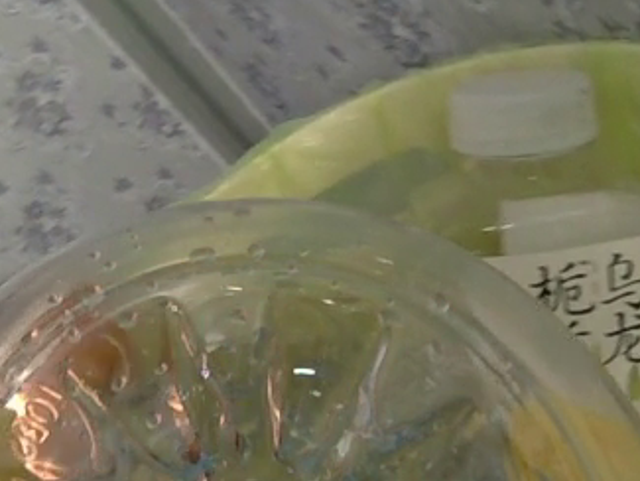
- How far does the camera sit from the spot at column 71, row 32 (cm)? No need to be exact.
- It's about 48 cm away.
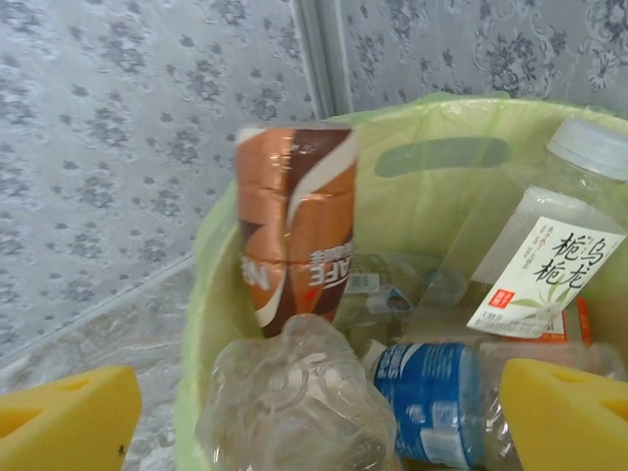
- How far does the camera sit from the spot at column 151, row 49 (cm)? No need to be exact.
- It's about 38 cm away.
